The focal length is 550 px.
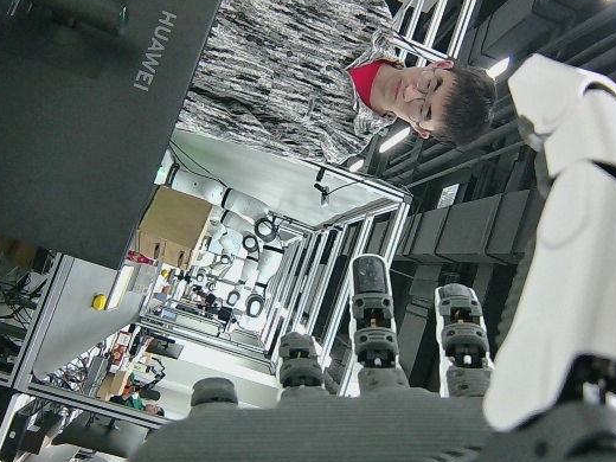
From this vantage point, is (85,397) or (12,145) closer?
(12,145)

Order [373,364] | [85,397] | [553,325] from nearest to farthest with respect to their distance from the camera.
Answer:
[553,325], [373,364], [85,397]

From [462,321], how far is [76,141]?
0.576 m

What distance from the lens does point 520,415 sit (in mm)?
89

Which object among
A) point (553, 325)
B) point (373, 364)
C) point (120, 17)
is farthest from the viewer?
point (120, 17)

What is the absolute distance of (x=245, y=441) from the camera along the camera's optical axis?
0.104 m

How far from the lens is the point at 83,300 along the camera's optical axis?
2.369m

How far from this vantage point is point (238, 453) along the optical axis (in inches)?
3.98

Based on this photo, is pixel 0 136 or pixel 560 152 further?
pixel 0 136

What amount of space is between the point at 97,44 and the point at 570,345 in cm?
71.0

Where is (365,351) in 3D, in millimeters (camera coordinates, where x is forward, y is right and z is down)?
(209, 22, 46)

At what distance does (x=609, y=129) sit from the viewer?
10.5 cm

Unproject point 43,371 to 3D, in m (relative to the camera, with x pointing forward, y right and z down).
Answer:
(2.113, -1.004, 0.534)

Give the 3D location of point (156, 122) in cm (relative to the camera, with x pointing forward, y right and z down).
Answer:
(67.5, -18.2, -13.1)

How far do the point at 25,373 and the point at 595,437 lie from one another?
2.187 m

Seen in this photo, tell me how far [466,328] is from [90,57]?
62.3 cm

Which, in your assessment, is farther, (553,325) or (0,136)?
(0,136)

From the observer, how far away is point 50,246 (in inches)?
25.56

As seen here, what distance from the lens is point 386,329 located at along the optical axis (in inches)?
8.30

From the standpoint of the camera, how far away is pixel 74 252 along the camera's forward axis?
648 millimetres

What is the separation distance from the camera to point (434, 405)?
11.3 cm

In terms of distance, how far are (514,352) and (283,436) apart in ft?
0.151

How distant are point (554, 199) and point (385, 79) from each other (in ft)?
4.319
